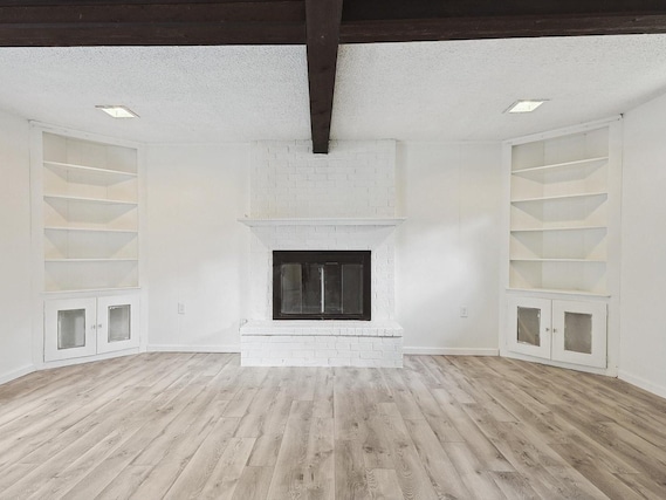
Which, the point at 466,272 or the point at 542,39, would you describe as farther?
the point at 466,272

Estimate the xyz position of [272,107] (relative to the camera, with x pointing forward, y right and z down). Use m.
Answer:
(3.42, -0.53, -1.25)

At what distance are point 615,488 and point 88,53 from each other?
386 cm

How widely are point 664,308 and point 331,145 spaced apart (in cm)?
341

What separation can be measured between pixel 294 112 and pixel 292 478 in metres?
2.88

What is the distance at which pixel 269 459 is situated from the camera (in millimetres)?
2230

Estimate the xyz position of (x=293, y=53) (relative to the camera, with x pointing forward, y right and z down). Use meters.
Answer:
(2.49, -0.25, -1.25)

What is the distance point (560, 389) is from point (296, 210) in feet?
10.1

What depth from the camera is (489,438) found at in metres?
2.53

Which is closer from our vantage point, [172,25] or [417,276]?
[172,25]

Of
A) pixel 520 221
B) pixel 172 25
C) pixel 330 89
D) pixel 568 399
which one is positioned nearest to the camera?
pixel 172 25

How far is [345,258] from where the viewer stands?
4.55m

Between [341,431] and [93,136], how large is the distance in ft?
13.1

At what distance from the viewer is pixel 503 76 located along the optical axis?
9.32 feet

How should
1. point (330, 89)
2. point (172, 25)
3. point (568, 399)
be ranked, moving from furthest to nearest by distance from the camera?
point (568, 399), point (330, 89), point (172, 25)

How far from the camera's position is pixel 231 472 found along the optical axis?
210cm

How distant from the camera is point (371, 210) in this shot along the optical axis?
14.9ft

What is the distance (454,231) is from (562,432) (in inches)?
94.7

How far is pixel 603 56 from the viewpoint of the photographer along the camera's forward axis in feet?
8.52

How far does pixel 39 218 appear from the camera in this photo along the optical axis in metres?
3.84

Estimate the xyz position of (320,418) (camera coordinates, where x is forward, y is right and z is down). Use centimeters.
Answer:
(278, -9, 119)

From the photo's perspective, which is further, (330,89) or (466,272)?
(466,272)

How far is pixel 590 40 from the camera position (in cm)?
239
